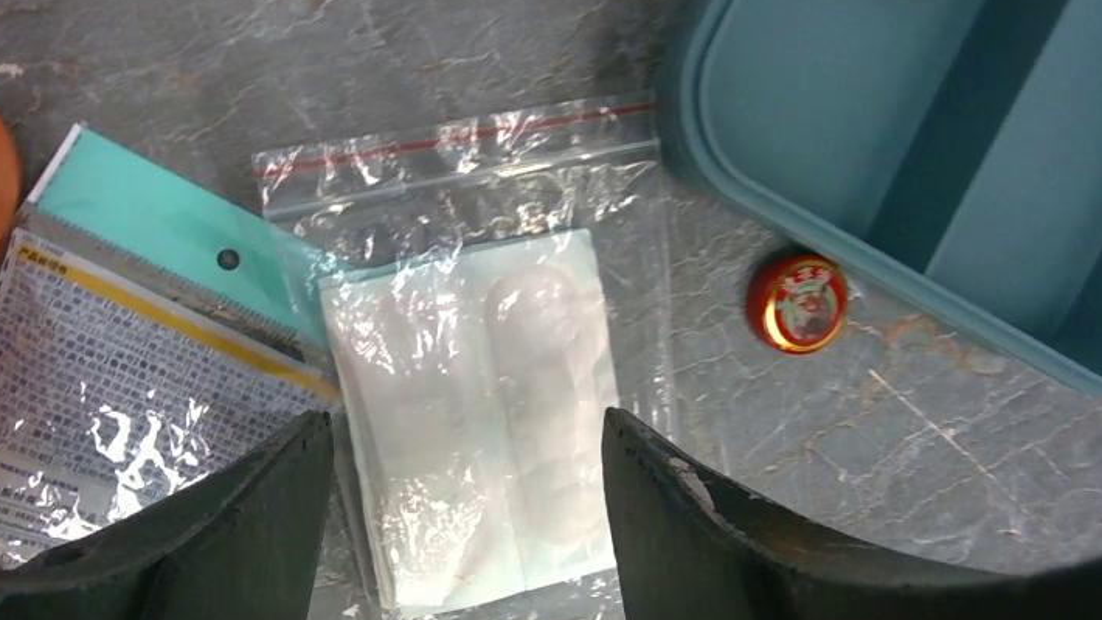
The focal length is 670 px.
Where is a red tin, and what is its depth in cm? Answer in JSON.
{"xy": [798, 302], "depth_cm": 17.0}
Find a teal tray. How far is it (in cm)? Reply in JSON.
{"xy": [891, 106], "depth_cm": 17.1}
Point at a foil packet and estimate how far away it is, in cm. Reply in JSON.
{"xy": [100, 401], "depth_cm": 14.6}
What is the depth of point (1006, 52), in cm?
16.2
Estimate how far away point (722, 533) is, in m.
0.08
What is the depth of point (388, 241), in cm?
15.6
